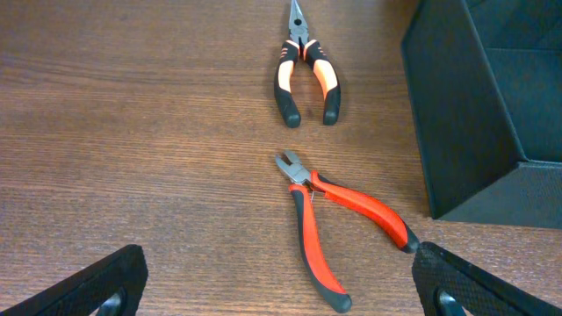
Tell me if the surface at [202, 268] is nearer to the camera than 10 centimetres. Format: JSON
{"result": false}
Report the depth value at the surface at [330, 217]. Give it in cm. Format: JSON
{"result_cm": 19.6}
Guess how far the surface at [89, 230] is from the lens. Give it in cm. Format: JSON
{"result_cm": 19.3}
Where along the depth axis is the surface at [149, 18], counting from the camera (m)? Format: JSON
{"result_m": 0.305}
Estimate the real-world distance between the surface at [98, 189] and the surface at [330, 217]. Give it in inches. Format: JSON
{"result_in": 6.7}
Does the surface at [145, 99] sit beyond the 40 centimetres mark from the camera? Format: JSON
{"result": false}
